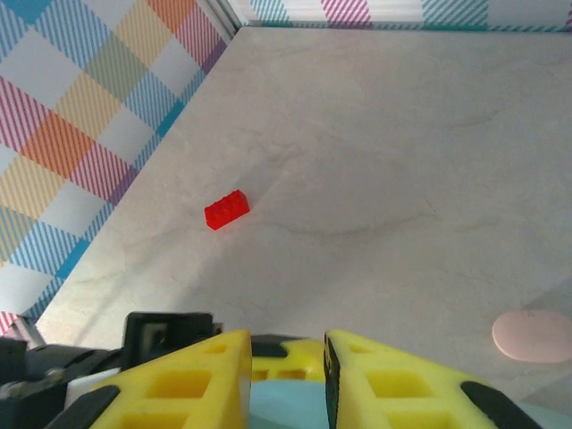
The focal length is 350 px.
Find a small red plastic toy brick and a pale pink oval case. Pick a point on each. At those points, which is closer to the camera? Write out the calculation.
Small red plastic toy brick: at (231, 207), depth ≈ 50.1 cm
Pale pink oval case: at (529, 335), depth ≈ 28.6 cm
Depths: 28.6 < 50.1
Answer: pale pink oval case
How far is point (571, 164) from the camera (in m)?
0.349
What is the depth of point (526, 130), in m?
0.383
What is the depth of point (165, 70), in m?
0.712
